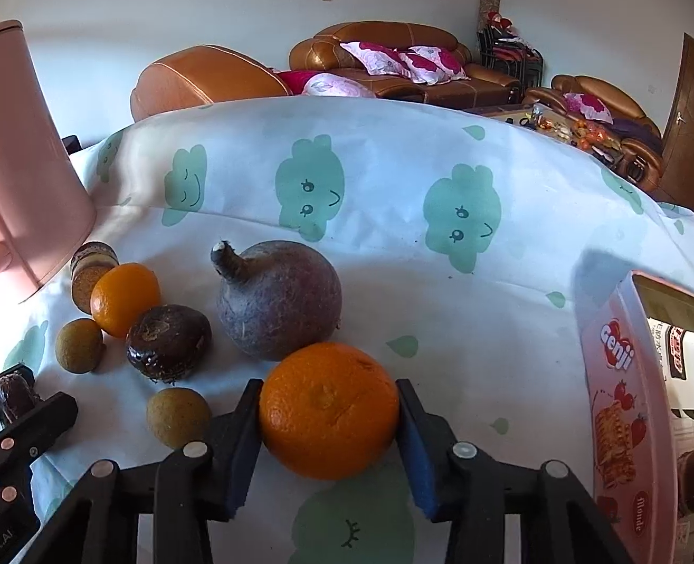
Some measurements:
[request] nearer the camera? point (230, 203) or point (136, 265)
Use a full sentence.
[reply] Comparing how far point (230, 203) and point (136, 265) are from the camera, the nearer is point (136, 265).
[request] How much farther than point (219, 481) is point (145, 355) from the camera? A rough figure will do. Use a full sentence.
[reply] The offset in depth of point (145, 355) relative to point (219, 481) is 0.05 meters.
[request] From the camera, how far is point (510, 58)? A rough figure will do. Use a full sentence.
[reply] In this image, the depth of point (510, 58) is roughly 2.60 meters.
